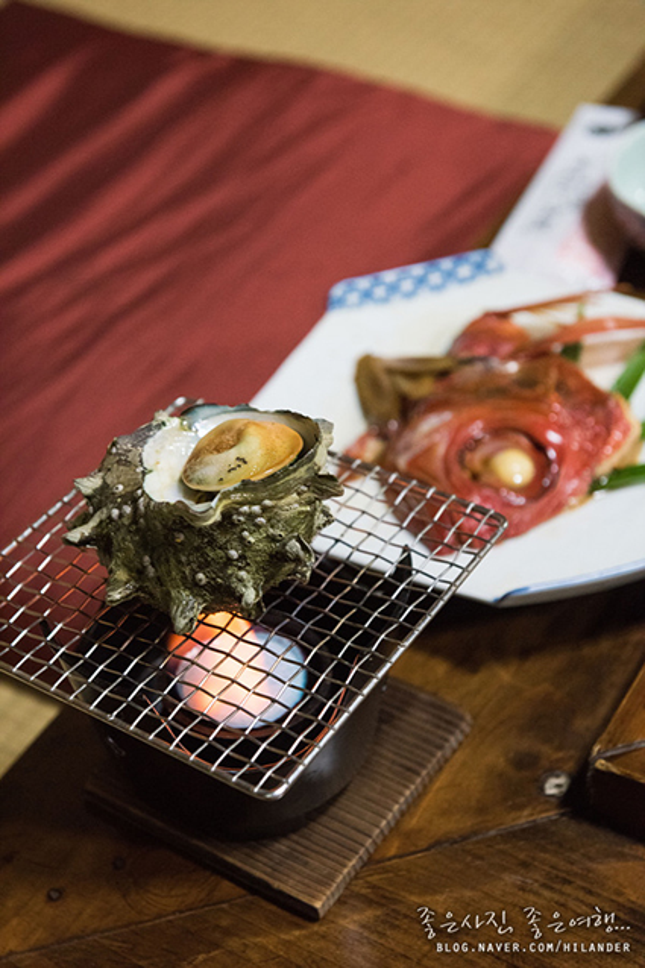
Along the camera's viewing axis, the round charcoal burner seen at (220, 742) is 464 mm out.
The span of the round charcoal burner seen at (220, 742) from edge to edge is 96 mm.
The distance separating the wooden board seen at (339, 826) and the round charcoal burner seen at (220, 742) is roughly 66 mm.
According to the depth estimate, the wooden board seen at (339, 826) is 505 mm from the camera.
